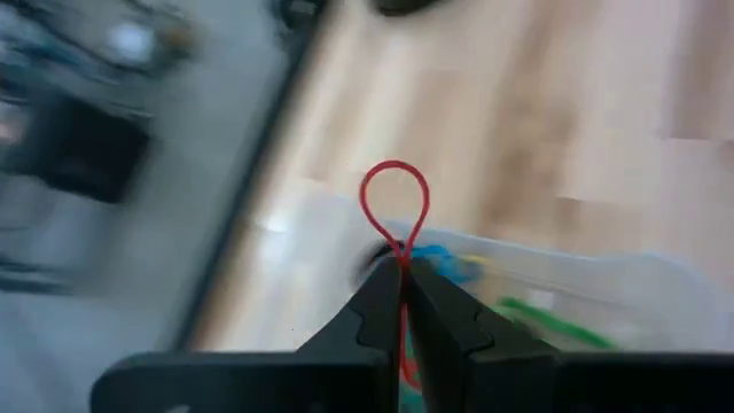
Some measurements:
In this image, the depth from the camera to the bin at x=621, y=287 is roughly 19.8cm.
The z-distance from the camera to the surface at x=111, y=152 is 219.6cm.
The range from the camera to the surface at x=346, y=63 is 37.3cm.
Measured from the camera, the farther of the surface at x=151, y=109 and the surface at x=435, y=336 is the surface at x=151, y=109.
